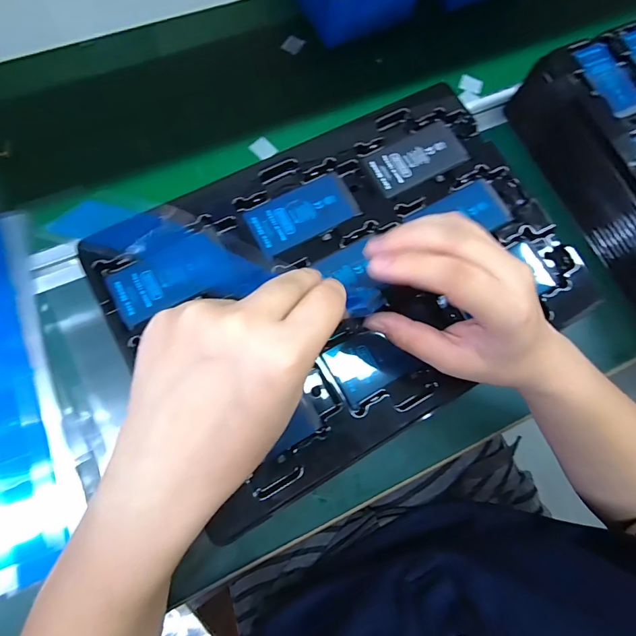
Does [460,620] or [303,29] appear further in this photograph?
[303,29]

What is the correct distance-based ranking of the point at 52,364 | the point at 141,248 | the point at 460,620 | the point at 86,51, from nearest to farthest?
1. the point at 460,620
2. the point at 141,248
3. the point at 52,364
4. the point at 86,51

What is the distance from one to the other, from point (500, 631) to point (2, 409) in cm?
40.0

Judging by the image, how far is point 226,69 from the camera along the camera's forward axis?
0.456 m

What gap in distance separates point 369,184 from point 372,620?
1.012 feet

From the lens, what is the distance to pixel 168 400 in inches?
6.45

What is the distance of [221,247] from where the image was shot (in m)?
0.291

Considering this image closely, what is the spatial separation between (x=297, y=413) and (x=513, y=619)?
165mm

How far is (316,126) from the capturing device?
454 mm

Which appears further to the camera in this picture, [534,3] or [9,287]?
[534,3]

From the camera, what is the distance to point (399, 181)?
12.50 inches

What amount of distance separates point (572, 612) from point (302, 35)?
1.856 ft

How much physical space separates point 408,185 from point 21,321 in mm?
361

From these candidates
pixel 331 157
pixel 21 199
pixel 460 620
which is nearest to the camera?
pixel 460 620

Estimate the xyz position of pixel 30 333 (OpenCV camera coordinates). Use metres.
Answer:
(-0.258, 0.014, 0.348)

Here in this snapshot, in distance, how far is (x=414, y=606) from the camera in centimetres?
24.4

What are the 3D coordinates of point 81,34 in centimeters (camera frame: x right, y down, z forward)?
(-27.1, -32.6, 44.5)

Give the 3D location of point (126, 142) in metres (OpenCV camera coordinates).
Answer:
(-0.212, -0.194, 0.429)

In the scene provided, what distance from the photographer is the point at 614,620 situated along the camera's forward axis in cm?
18.8

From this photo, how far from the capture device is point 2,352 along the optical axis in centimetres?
34.0

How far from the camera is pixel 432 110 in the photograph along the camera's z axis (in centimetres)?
32.7

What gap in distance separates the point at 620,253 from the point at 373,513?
0.375 metres

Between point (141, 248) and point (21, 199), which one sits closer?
point (141, 248)
